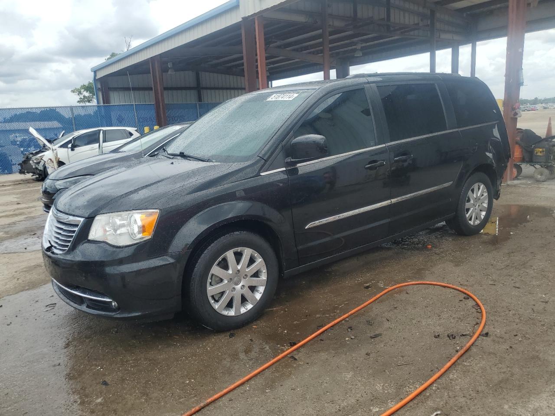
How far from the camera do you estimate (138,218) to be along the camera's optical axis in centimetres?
277

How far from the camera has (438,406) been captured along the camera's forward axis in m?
2.22

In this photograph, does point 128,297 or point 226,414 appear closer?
point 226,414

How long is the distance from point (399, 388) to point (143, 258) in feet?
5.66

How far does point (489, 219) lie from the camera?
18.8 feet

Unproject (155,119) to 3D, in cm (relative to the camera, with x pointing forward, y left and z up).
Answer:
(2031, 580, 421)

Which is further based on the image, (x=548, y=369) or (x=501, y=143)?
(x=501, y=143)

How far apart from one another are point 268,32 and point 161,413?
50.9 feet

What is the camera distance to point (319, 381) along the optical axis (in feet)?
8.18

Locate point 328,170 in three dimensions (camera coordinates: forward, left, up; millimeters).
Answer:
(3471, -411, 309)

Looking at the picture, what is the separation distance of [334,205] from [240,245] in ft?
3.02

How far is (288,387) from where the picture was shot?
245 cm

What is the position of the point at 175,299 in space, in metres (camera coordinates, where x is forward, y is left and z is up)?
(2.87, 0.69, -0.61)

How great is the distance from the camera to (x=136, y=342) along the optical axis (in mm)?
3102

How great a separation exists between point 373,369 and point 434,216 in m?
2.33

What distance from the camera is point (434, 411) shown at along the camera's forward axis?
2.18 metres

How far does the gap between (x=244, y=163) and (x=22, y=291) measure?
280cm

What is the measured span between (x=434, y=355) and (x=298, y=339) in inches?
35.0

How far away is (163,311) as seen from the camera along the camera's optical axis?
286 cm

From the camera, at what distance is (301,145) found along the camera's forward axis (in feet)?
10.5

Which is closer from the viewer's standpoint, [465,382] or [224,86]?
[465,382]

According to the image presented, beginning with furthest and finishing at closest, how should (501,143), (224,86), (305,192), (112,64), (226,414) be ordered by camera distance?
(224,86) > (112,64) > (501,143) > (305,192) > (226,414)

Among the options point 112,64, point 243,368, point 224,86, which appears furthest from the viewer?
point 224,86
